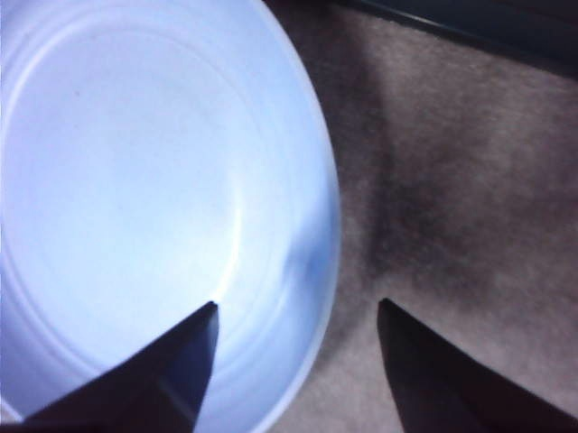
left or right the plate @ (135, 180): left
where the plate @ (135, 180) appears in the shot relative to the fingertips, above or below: above
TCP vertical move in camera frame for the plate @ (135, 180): up
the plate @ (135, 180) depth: 0.16 meters
